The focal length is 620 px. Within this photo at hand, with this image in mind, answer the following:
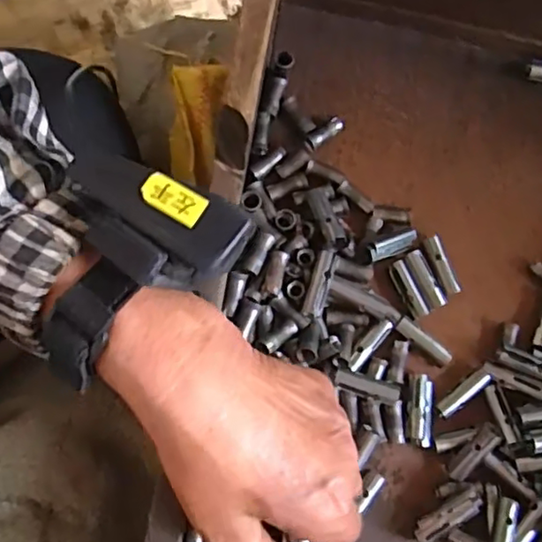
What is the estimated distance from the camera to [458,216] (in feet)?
1.281

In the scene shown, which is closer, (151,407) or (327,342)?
(151,407)

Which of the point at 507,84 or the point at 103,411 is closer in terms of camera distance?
the point at 103,411

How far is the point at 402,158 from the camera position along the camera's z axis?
39.4 cm

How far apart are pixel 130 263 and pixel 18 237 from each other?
0.045 m

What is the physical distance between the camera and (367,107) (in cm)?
39.9

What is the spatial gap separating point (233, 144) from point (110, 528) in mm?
214

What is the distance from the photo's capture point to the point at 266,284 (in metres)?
0.338

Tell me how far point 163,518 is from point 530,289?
251mm

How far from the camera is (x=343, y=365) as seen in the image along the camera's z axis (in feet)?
1.130

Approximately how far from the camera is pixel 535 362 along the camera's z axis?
1.156 feet

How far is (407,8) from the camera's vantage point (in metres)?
0.390

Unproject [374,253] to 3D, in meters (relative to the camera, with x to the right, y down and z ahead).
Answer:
(0.059, -0.010, 0.353)

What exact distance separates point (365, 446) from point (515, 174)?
0.663 feet

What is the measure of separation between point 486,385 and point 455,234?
3.76 inches

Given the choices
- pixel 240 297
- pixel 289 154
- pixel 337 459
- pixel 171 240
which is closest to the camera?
pixel 171 240

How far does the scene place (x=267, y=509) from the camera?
0.252 m

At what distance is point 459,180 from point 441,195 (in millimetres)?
16

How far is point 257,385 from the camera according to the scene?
10.12 inches

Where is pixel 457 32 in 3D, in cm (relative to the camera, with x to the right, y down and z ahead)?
(12.0, -15.3, 40.1)

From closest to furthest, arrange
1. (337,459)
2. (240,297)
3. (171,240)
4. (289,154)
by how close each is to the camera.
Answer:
(171,240), (337,459), (240,297), (289,154)

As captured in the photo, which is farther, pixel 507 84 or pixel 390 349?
pixel 507 84

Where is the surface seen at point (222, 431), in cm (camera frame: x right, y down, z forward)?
(-1.9, 6.3, 24.2)
